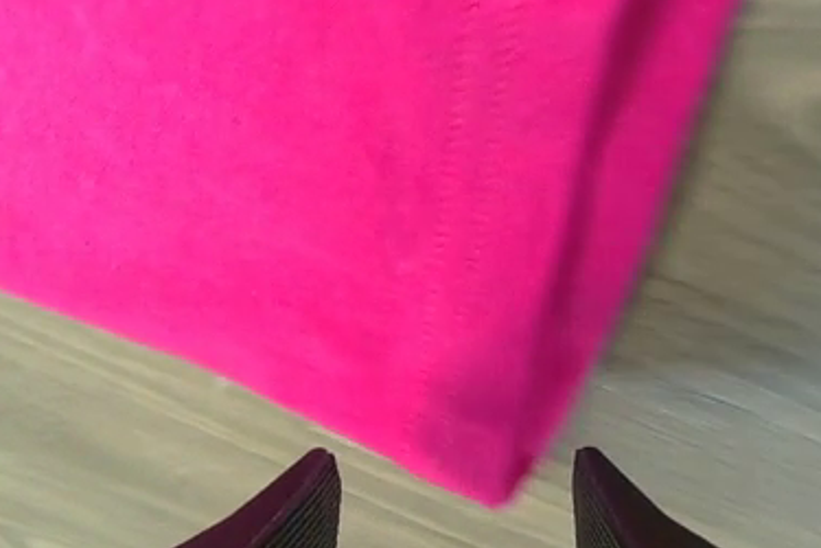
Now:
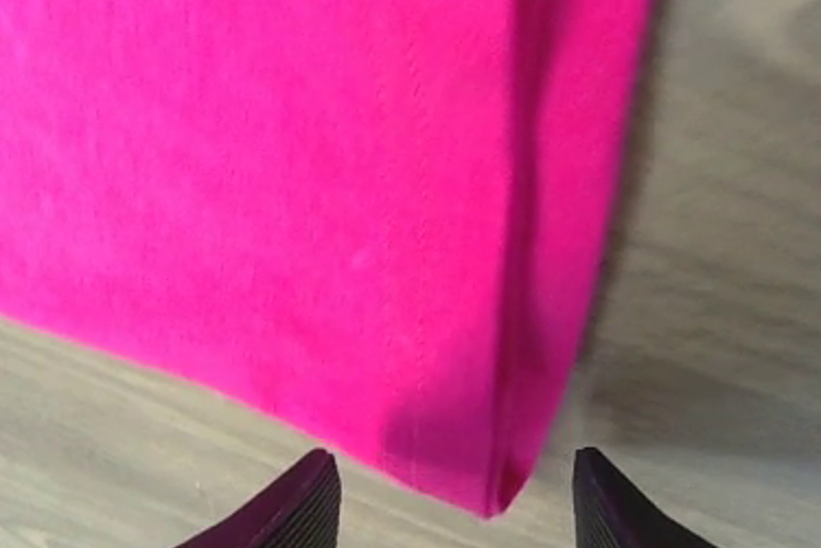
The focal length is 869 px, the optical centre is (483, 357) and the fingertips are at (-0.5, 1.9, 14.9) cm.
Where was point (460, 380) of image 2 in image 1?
[486, 383]
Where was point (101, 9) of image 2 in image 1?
[187, 14]
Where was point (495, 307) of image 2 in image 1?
[530, 319]
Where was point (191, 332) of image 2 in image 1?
[217, 322]
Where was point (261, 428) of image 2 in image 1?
[260, 418]
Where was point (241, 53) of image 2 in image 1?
[324, 68]
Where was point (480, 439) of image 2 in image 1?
[497, 439]
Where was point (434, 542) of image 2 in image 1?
[415, 532]
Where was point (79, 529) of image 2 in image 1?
[33, 513]
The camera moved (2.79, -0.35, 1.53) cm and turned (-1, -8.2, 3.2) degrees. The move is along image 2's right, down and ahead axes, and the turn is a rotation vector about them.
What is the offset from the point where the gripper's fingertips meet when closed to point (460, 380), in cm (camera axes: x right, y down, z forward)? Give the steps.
Same point in image 1: (486, 383)
Lens distortion: small
With the camera's turn undone = (486, 383) rotated by (1, 8.2, -3.2) degrees = (612, 364)
Parallax in x = 612 - 460 = 152 px
Pixels from centre = 612 - 483 = 129 px
Depth = (focal length * move right - pixels from centre * move ahead) / parallax = (869 * 2.79 - 129 * 1.53) / 152 = (2424.51 - 197.37) / 152 = 2227.14 / 152 = 14.7 cm
Right of the camera = (x - centre x) * depth / focal length = (460 - 483) * 14.7 / 869 = -0.4 cm
Down from the camera = (y - centre y) * depth / focal length = (380 - 357) * 14.7 / 869 = 0.4 cm
From the fingertips = (right, down, depth) - fingertips = (-0.4, 0.4, 14.7) - (-0.5, 1.9, 14.9) = (0.1, -1.5, -0.2) cm
Between the fingers? maybe
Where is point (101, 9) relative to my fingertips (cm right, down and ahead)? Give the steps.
Same point in image 1: (187, 14)
Lens distortion: small
With the camera's turn undone = (187, 14) rotated by (1, 8.2, -3.2) degrees = (300, 23)
Parallax in x = 300 - 101 = 199 px
Pixels from centre = 300 - 483 = -183 px
Depth = (focal length * move right - pixels from centre * move ahead) / parallax = (869 * 2.79 - (-183) * 1.53) / 199 = (2424.51 - (-279.99)) / 199 = 2704.5 / 199 = 13.6 cm
Right of the camera = (x - centre x) * depth / focal length = (101 - 483) * 13.6 / 869 = -6.0 cm
Down from the camera = (y - centre y) * depth / focal length = (9 - 357) * 13.6 / 869 = -5.4 cm
From the fingertips = (right, down, depth) - fingertips = (-6.0, -5.4, 13.6) - (-0.5, 1.9, 14.9) = (-5.5, -7.3, -1.3) cm
Between the fingers? no
